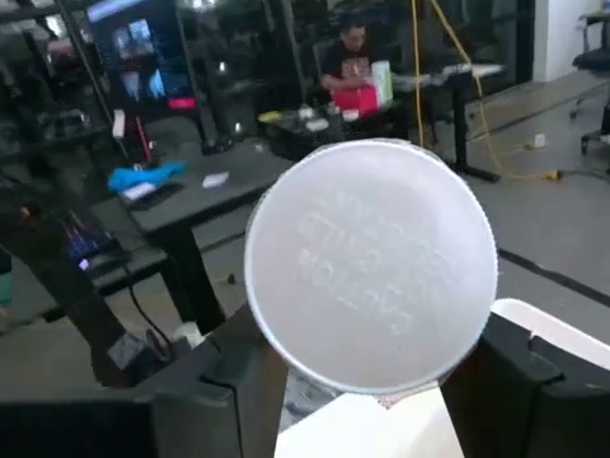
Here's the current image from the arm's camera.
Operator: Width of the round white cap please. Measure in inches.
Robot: Around 1.8 inches
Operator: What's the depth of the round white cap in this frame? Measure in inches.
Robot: Around 2.9 inches
